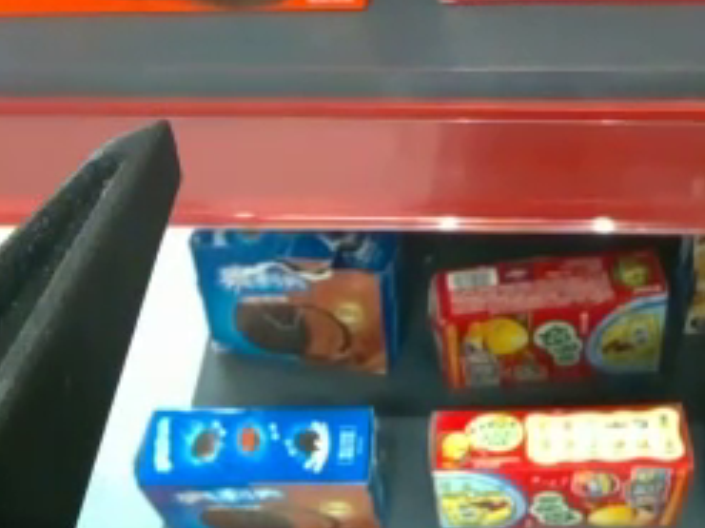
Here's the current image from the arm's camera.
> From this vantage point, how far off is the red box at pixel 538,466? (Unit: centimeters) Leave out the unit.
52.3
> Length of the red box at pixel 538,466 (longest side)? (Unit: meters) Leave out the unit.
0.140
